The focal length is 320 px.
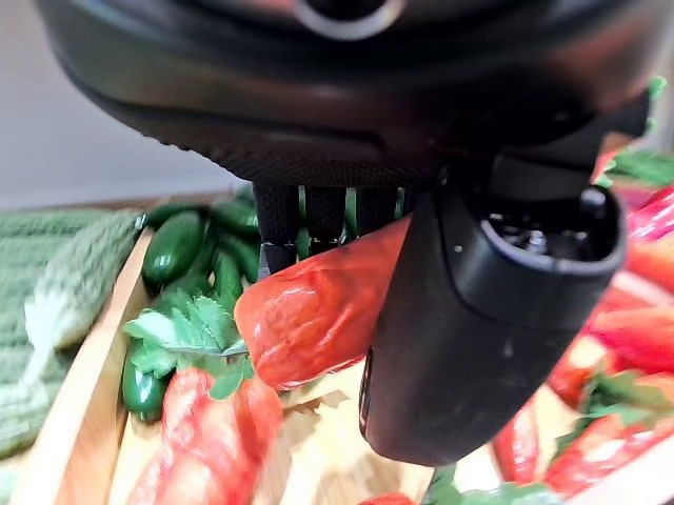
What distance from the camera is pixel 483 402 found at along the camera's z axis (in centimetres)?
7.0

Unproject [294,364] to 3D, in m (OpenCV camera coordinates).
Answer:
(-0.016, 0.028, 0.090)

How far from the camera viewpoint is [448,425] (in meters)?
0.077

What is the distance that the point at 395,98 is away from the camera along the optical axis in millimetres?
47

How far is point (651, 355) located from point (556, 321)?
0.207 metres

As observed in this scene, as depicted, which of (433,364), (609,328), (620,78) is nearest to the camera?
(620,78)

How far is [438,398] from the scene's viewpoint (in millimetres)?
72

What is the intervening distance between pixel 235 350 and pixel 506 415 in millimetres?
147

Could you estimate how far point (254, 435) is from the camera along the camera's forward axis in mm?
153

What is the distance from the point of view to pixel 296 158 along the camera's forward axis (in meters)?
0.069

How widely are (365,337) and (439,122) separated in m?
0.058

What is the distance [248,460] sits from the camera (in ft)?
0.481

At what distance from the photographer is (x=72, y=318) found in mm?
190

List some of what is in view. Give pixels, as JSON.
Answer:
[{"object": "green bumpy gourd", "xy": [53, 296]}, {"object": "orange-red carrot", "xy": [317, 309]}]

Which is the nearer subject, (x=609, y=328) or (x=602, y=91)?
(x=602, y=91)

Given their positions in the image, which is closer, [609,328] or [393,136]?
[393,136]

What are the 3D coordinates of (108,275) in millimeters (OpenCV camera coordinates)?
(-173, 7, 229)

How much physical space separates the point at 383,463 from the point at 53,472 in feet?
0.489
